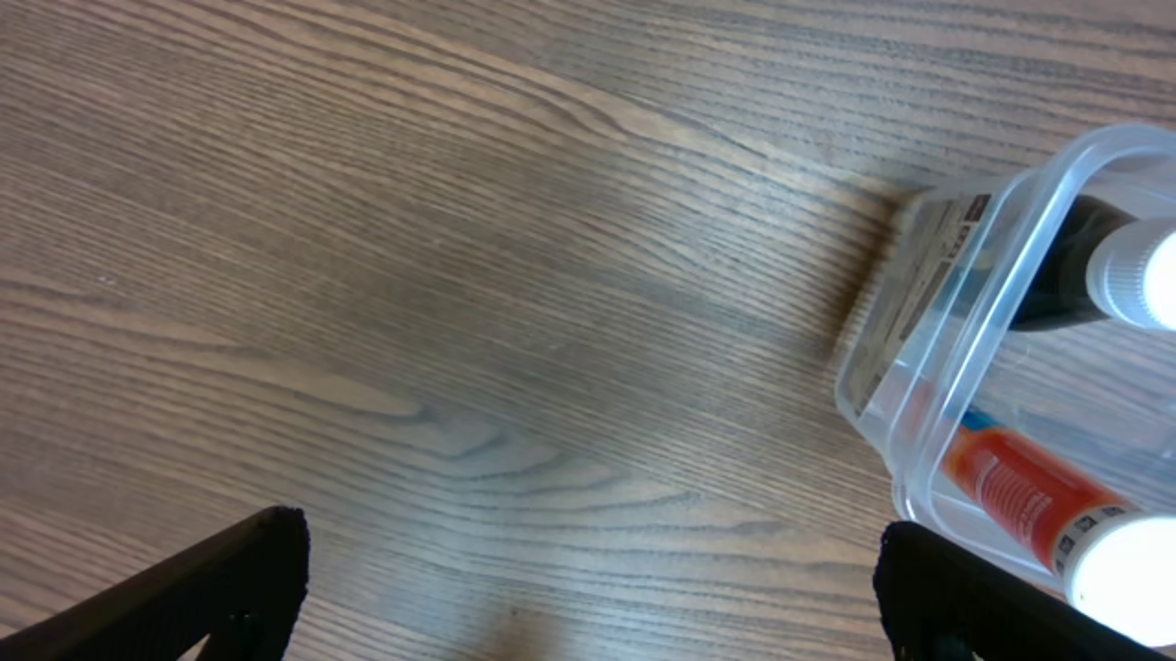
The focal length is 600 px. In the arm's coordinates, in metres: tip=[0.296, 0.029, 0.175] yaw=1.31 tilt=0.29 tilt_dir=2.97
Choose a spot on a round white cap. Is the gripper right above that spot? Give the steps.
Round white cap: pixel (1132, 259)
Where the gripper would land: (598, 337)
Gap right in the picture ≈ 0.142 m
Gap up in the picture ≈ 0.043 m
Picture right, in the arm's axes = (cos(yaw), sin(yaw)) = (cos(1.31), sin(1.31)) = (0.258, 0.966)
Picture up, in the arm's axes = (-sin(yaw), cos(yaw)) = (-0.966, 0.258)
Move = gap right × picture right + gap up × picture up = 0.142 × (0.258, 0.966) + 0.043 × (-0.966, 0.258) = (-0.005, 0.148) m
Target = tip + move = (0.296, 0.029) + (-0.005, 0.148) = (0.291, 0.177) m
Length of the move = √((-0.005)² + 0.148²) = 0.148 m
Lined up (within 0.02 m)? 0.148 ≥ 0.02, so no
